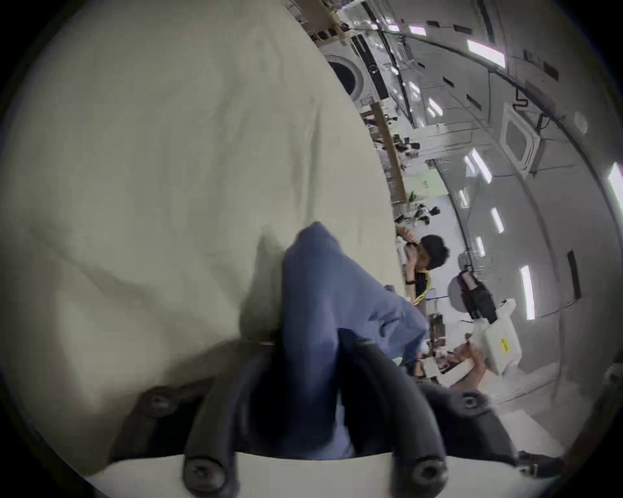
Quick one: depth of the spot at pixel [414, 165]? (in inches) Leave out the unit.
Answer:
223.6
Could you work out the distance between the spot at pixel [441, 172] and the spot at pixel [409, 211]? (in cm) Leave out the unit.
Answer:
675.8
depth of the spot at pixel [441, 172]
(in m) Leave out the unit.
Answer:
7.713
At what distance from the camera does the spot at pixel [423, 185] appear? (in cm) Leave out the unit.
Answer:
450.0
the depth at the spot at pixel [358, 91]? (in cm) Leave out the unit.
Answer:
101.3
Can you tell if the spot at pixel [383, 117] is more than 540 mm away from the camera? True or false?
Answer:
true
